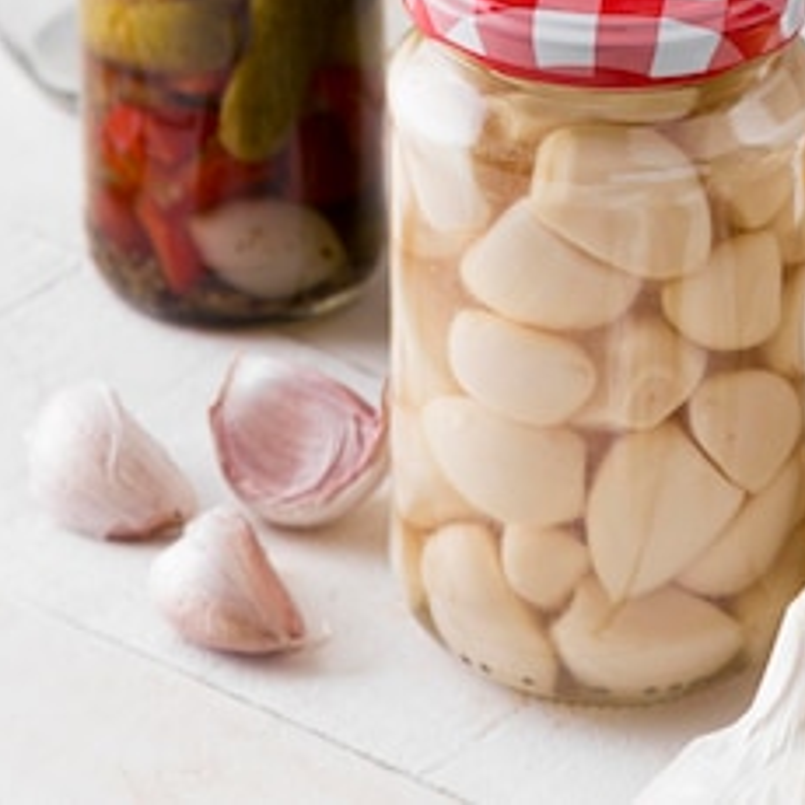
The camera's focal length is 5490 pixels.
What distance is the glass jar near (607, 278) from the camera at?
about 0.869m

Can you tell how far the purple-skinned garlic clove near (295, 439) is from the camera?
about 0.956m

